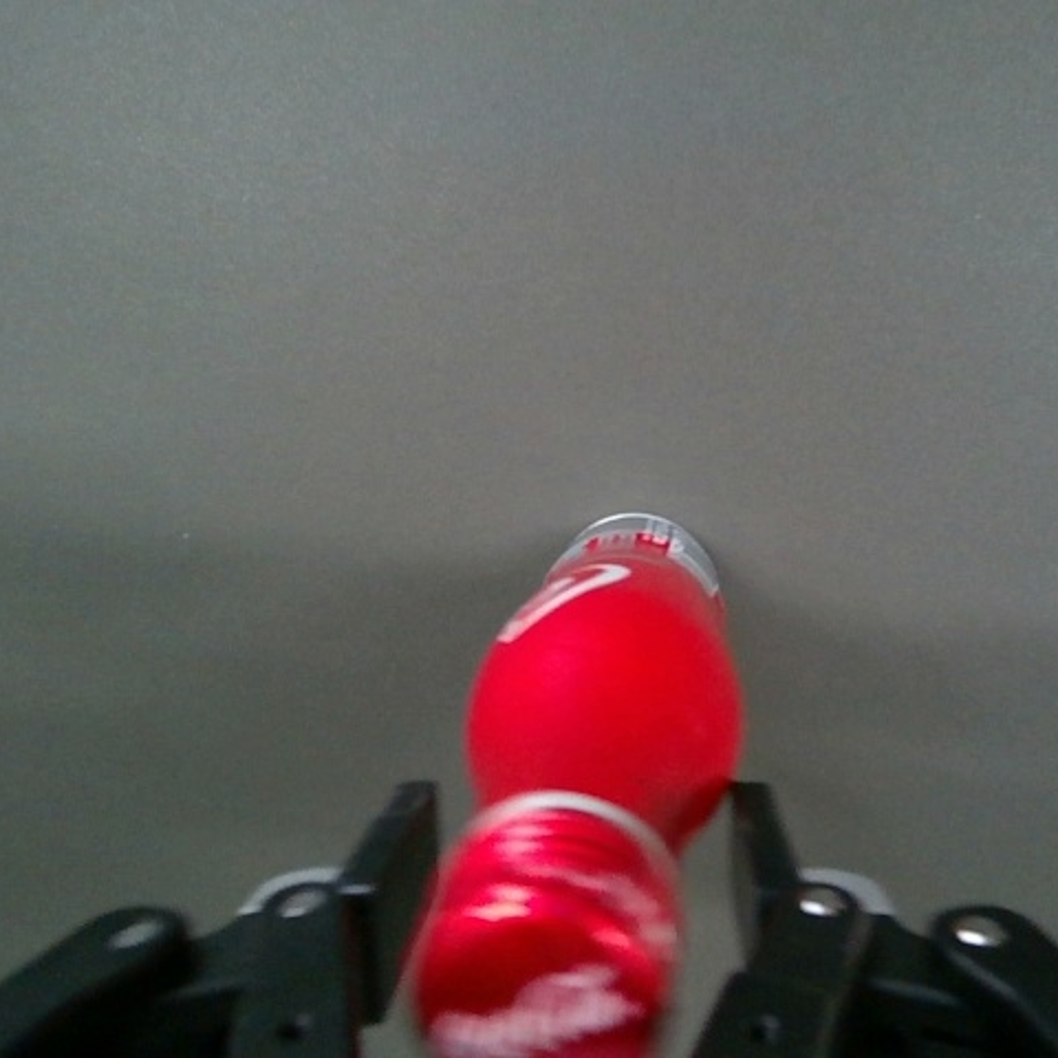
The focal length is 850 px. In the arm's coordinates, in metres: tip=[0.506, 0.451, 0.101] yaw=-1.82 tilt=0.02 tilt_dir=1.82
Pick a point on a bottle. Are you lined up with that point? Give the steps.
Bottle: pixel (605, 699)
Spot straight below the gripper: (569, 821)
Gap right in the image ≈ 0.008 m
Gap up in the image ≈ 0.027 m
Image right, in the arm's axes = (cos(yaw), sin(yaw)) = (cos(-1.82), sin(-1.82)) = (-0.247, -0.969)
Image up, in the arm's axes = (-sin(yaw), cos(yaw)) = (0.969, -0.247)
Move = gap right × image right + gap up × image up = 0.008 × (-0.247, -0.969) + 0.027 × (0.969, -0.247) = (0.024, -0.014) m
Goal = tip + move = (0.506, 0.451) + (0.024, -0.014) = (0.530, 0.437) m
Distance to move = √(0.024² + (-0.014)²) = 0.028 m
Lined up (within 0.02 m)? 0.028 ≥ 0.02, so no
